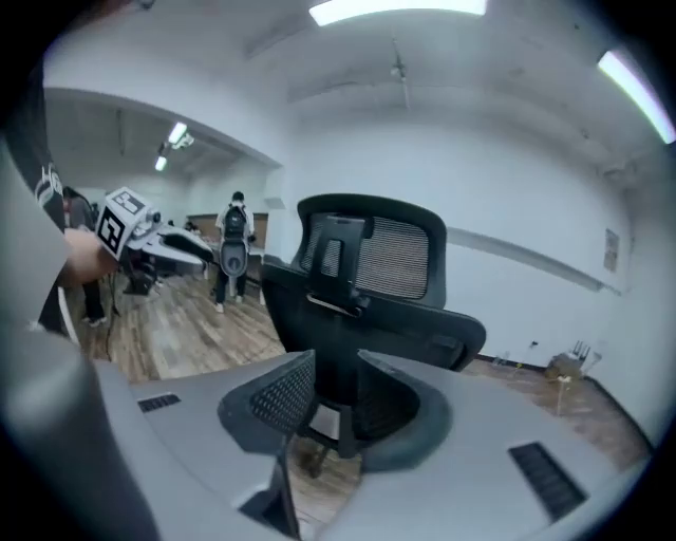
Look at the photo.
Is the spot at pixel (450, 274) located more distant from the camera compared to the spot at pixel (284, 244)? No
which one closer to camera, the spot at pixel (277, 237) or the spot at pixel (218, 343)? The spot at pixel (218, 343)
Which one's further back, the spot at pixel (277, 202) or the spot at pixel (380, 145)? The spot at pixel (277, 202)
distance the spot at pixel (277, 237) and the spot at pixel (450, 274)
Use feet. 7.8 feet
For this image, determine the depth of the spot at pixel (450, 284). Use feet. 4.9 feet
